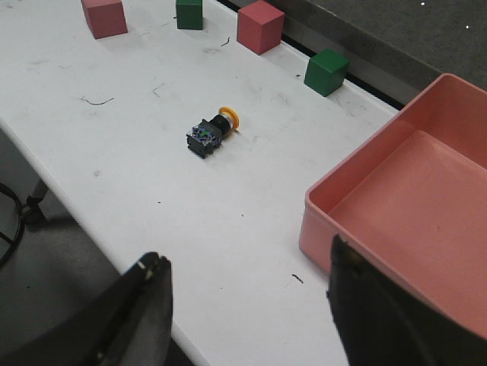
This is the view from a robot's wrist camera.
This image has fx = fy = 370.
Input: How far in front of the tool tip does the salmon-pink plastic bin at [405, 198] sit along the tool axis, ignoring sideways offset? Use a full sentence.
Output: In the gripper's forward direction, the gap from the tips to the salmon-pink plastic bin at [405, 198] measures 14.2 in.
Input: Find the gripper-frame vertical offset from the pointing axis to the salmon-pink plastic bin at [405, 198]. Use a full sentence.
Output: The TCP, moving up or down in the end effector's frame to center on the salmon-pink plastic bin at [405, 198], needs to go 5.3 in down.
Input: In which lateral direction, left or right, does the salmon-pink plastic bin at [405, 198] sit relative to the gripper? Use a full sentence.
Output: Relative to the gripper, the salmon-pink plastic bin at [405, 198] is on the right.
